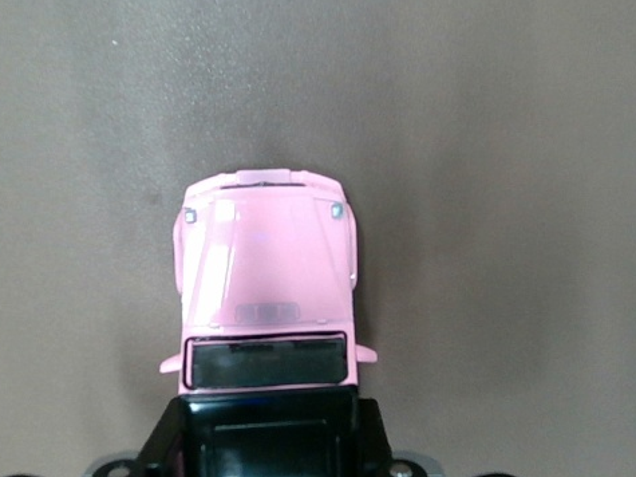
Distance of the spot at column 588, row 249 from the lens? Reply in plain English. Seen from the camera, the spot at column 588, row 249 lies at a depth of 172 mm.
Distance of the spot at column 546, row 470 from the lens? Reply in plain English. Seen from the camera, the spot at column 546, row 470 lies at a depth of 184 mm.
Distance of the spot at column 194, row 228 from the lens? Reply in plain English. Seen from the camera, the spot at column 194, row 228 lies at a depth of 139 mm.
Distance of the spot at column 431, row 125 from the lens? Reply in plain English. Seen from the camera, the spot at column 431, row 125 lies at a depth of 165 mm.
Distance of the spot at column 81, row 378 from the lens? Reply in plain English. Seen from the camera, the spot at column 81, row 378 lies at a depth of 172 mm.
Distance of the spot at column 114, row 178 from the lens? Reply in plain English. Seen from the camera, the spot at column 114, row 178 lies at a depth of 163 mm.
